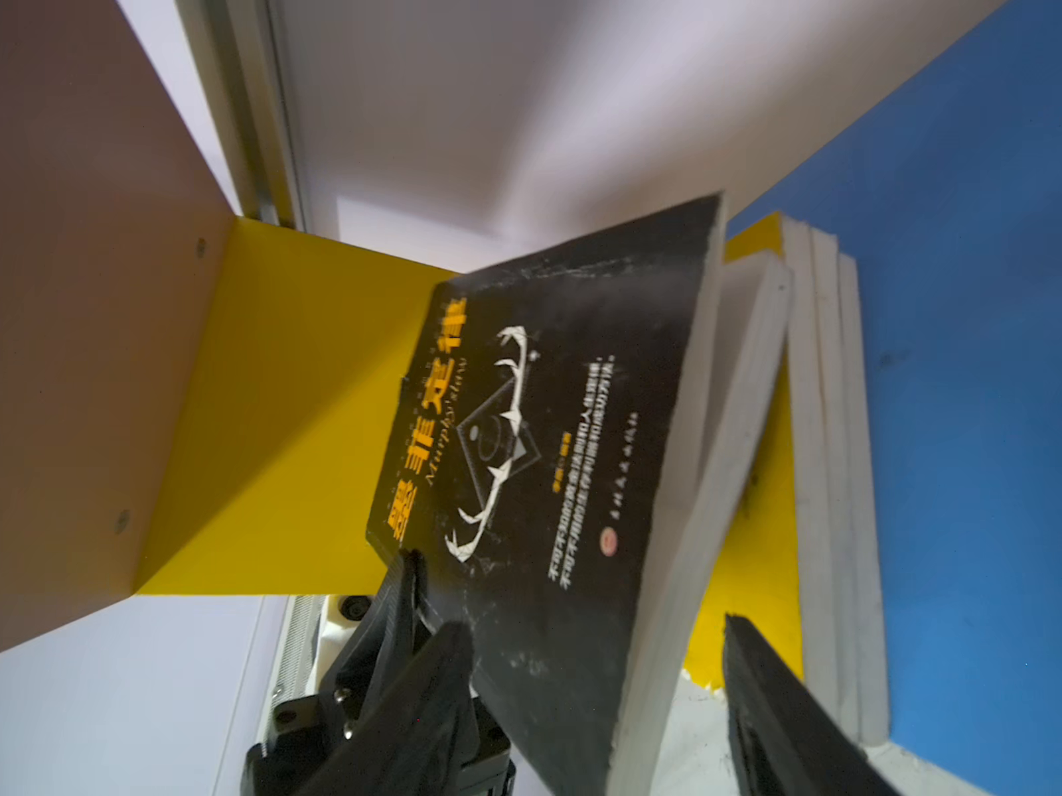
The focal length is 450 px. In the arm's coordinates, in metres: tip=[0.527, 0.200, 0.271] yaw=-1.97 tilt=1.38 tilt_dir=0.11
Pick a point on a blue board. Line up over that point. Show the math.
Blue board: at (1024, 197)
Where the gripper would land: (918, 650)
Gap right in the image ≈ 0.073 m
Gap up in the image ≈ 0.097 m
Image right, in the arm's axes = (cos(yaw), sin(yaw)) = (cos(-1.97), sin(-1.97)) = (-0.389, -0.921)
Image up, in the arm's axes = (-sin(yaw), cos(yaw)) = (0.921, -0.389)
Move = gap right · image right + gap up · image up = 0.073 · (-0.389, -0.921) + 0.097 · (0.921, -0.389) = (0.061, -0.105) m
New position = tip + move = (0.527, 0.200) + (0.061, -0.105) = (0.588, 0.095) m
Length of the move = √(0.061² + (-0.105)²) = 0.121 m
Lined up to begin with (within 0.02 m)? 0.121 ≥ 0.02, so no
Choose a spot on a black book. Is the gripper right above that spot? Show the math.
Black book: at (591, 379)
Where the gripper would land: (918, 650)
Gap right in the image ≈ -0.006 m
Gap up in the image ≈ 0.067 m
Image right, in the arm's axes = (cos(yaw), sin(yaw)) = (cos(-1.97), sin(-1.97)) = (-0.389, -0.921)
Image up, in the arm's axes = (-sin(yaw), cos(yaw)) = (0.921, -0.389)
Move = gap right · image right + gap up · image up = -0.006 · (-0.389, -0.921) + 0.067 · (0.921, -0.389) = (0.064, -0.021) m
New position = tip + move = (0.527, 0.200) + (0.064, -0.021) = (0.591, 0.179) m
Length of the move = √(0.064² + (-0.021)²) = 0.067 m
Lined up (within 0.02 m)? 0.067 ≥ 0.02, so no
